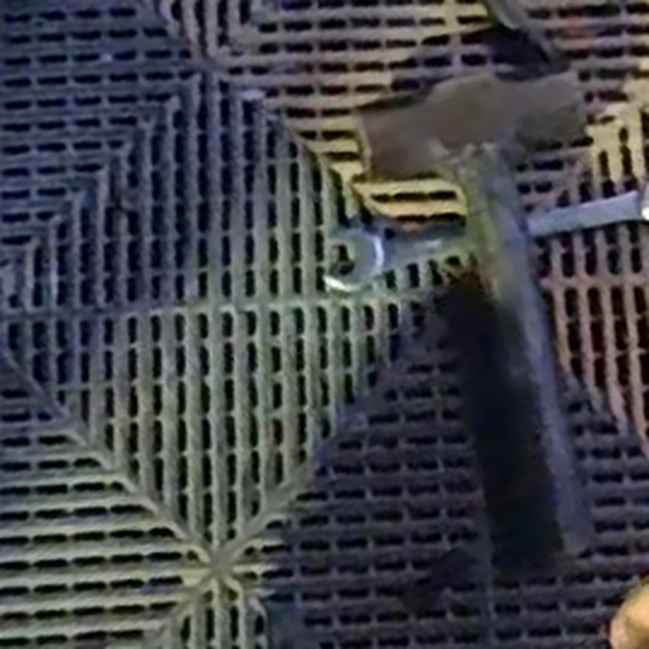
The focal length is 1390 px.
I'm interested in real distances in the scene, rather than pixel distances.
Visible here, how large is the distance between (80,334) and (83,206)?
73mm

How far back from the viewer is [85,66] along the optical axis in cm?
81.4

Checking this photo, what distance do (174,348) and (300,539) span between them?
0.413 feet

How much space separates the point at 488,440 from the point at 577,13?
0.824 ft

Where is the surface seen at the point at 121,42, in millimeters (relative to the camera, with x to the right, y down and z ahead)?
(-117, -164, 814)

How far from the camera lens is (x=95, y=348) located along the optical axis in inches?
31.20

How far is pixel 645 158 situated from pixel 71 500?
0.37 metres

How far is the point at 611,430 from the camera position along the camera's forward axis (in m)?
0.76

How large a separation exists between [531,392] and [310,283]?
0.467 ft

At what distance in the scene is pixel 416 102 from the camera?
0.75 meters

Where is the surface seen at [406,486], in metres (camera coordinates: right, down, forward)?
(0.045, 0.088, 0.772)

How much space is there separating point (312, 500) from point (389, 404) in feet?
0.22

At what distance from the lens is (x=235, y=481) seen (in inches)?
30.56

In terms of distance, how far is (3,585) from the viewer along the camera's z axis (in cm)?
78.0

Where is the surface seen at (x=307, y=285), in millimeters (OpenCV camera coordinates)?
(-9, -22, 789)

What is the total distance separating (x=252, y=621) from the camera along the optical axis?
30.16 inches

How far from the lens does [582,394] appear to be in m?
0.77

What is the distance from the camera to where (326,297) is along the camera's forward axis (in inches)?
30.98
